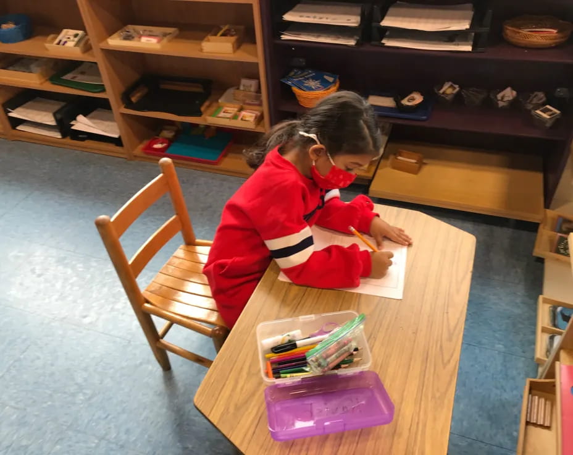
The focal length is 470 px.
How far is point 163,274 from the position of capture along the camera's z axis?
1.52 meters

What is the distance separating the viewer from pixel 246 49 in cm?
227

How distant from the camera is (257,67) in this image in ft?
8.29

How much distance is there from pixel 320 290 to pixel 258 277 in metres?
0.23

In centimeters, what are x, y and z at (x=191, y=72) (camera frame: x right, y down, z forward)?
(-55, -89, 271)

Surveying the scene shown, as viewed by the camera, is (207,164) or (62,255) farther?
(207,164)

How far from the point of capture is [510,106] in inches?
85.7

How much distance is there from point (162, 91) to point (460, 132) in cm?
166

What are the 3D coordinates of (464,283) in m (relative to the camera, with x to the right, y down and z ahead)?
(0.42, 0.13, 1.11)

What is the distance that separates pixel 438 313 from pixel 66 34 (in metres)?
2.48

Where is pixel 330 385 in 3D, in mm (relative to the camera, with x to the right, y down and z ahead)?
(85, 307, 913)

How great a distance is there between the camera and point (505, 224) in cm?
220

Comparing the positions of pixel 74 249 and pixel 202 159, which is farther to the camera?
pixel 202 159

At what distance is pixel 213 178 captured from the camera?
8.55 ft

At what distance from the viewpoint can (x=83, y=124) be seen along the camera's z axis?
111 inches

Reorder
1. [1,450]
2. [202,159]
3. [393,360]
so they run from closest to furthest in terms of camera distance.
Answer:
[393,360]
[1,450]
[202,159]

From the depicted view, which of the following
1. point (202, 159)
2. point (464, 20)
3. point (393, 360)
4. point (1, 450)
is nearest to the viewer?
point (393, 360)

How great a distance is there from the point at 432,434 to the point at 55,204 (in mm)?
2259

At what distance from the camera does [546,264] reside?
199cm

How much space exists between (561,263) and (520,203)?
33 cm

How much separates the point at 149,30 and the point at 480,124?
1687 mm

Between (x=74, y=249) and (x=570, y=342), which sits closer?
(x=570, y=342)

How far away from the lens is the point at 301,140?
1.19m
